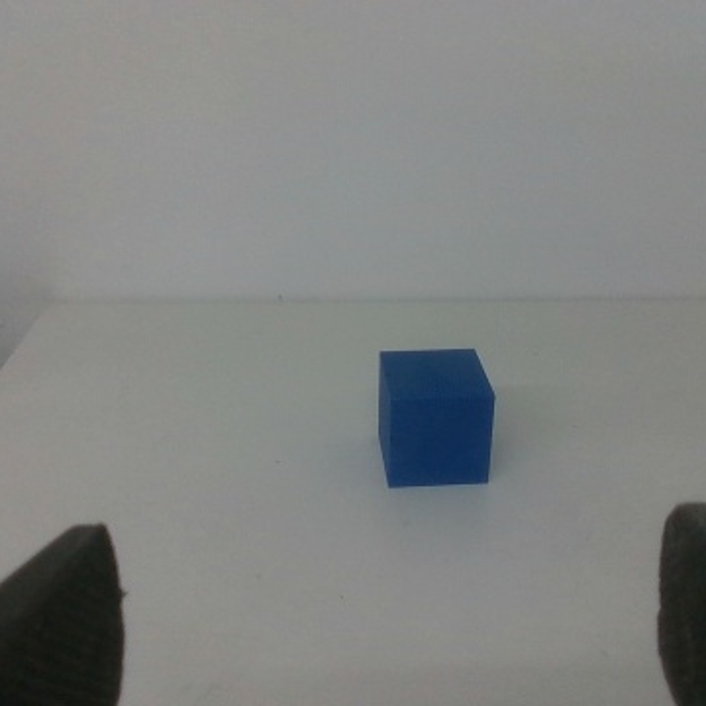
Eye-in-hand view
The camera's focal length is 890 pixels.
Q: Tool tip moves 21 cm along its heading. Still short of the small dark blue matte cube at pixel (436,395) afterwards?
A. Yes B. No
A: A.
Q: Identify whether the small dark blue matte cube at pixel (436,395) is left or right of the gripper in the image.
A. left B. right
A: B.
